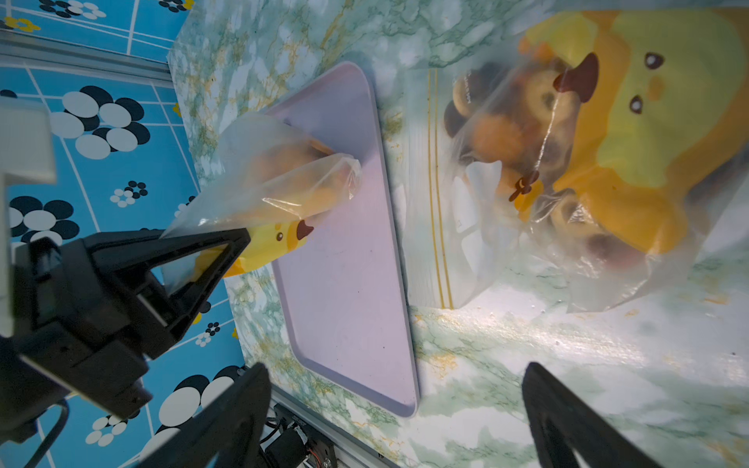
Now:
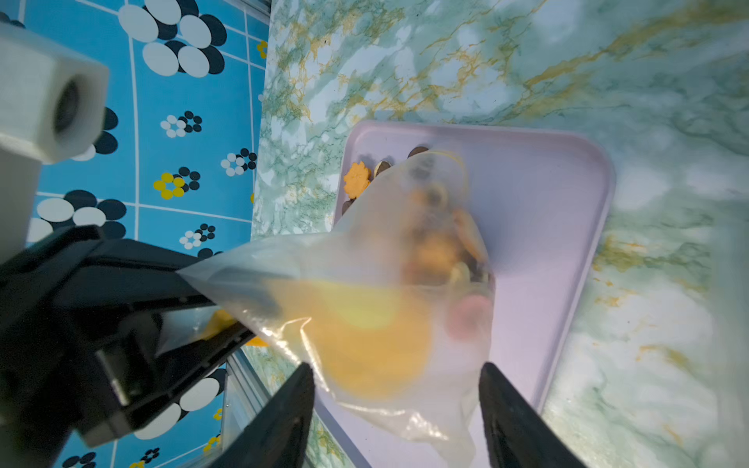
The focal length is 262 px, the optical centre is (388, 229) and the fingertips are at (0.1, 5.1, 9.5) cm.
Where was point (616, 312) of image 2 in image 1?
[406, 160]
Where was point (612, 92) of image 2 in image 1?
[356, 29]
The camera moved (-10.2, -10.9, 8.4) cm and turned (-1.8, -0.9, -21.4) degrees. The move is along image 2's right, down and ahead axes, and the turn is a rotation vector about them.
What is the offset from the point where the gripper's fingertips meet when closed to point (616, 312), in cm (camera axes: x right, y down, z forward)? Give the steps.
Match in image 1: (406, 160)
Lens distortion: small
With the camera's turn undone = (406, 160) rotated by (1.8, 0.9, 21.4) degrees = (436, 163)
Shift in x = 436 − 616 = -180 px
Pixels from centre = 436 − 388 = 48 px
Depth = (focal length × move right − pixels from centre × move ahead) ÷ shift = (262 × (-10.2) − 48 × 8.4) ÷ (-180) = (-2672.4 − 403.2) ÷ (-180) = -3075.6 ÷ (-180) = 17.1 cm
Right of the camera ≈ 14.9 cm
Down from the camera ≈ 5.1 cm
From the fingertips = (right, down, depth) − fingertips = (14.9, 5.1, 17.1) − (0.1, 5.1, 9.5) = (14.8, 0.0, 7.6) cm
Between the fingers? no
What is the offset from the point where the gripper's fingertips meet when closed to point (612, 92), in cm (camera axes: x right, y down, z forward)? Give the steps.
Match in image 1: (356, 29)
Lens distortion: small
With the camera's turn undone = (356, 29) rotated by (1.8, 0.9, 21.4) degrees = (438, 19)
Shift in x = 438 − 612 = -174 px
Pixels from centre = 438 − 388 = 50 px
Depth = (focal length × move right − pixels from centre × move ahead) ÷ shift = (262 × (-10.2) − 50 × 8.4) ÷ (-174) = (-2672.4 − 420) ÷ (-174) = -3092.4 ÷ (-174) = 17.8 cm
Right of the camera ≈ 15.2 cm
Down from the camera ≈ -8.7 cm
From the fingertips = (right, down, depth) − fingertips = (15.2, -8.7, 17.8) − (0.1, 5.1, 9.5) = (15.1, -13.8, 8.3) cm
Between the fingers? no
